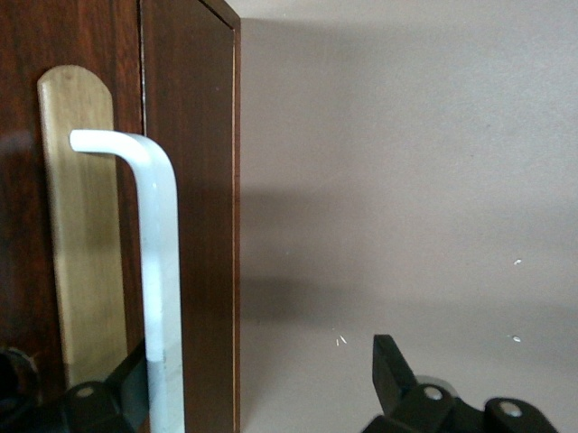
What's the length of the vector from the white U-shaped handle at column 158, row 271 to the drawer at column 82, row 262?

30 mm.

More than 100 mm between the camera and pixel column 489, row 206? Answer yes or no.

Yes.

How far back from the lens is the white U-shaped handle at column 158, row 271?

118 mm.

